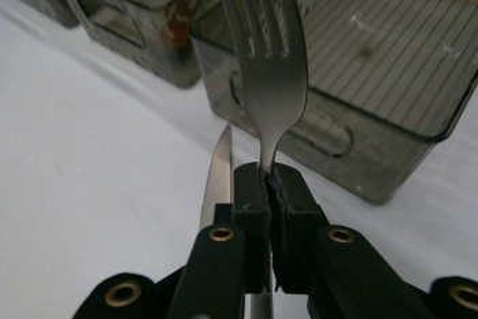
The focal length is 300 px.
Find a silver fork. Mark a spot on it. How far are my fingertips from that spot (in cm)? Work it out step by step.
Where the fingertips would meet: at (257, 181), depth ≈ 11.2 cm
Silver fork: at (271, 58), depth ≈ 9.5 cm
Forward = object depth - fingertip depth = 9.5 - 11.2 = -1.7 cm
Right of the fingertips ≈ 0.3 cm
Down from the fingertips ≈ -4.0 cm
Straight-line distance = √(forward² + right² + down²) = √((-1.7)² + 0.3² + (-4.0)²) = 4.4 cm
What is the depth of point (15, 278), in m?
0.195
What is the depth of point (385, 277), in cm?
5.5
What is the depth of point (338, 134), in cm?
16.0
